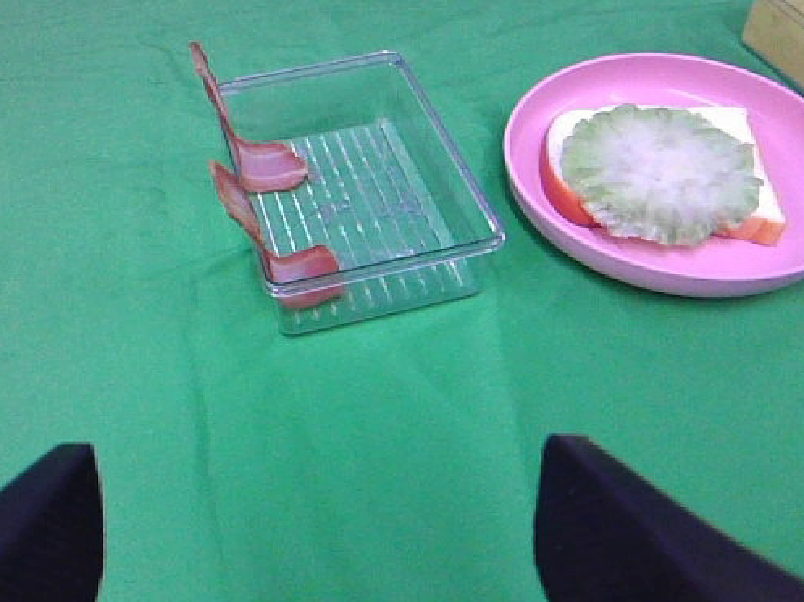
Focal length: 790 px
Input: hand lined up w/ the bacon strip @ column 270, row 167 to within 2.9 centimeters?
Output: no
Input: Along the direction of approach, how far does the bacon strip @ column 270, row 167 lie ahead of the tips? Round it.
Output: about 43 centimeters
